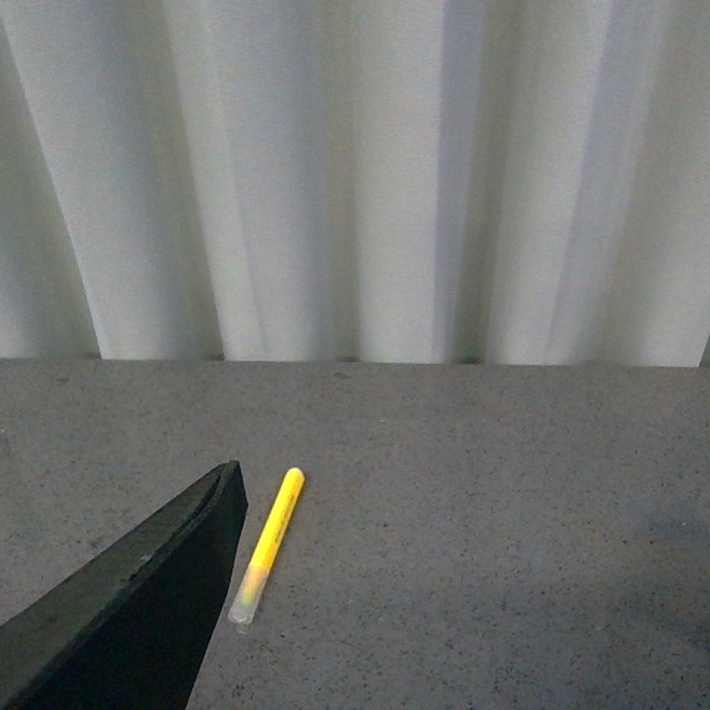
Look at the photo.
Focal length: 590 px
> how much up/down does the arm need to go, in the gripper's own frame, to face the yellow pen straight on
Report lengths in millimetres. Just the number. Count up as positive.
-247
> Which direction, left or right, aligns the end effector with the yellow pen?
left
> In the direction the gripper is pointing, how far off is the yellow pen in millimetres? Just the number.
209
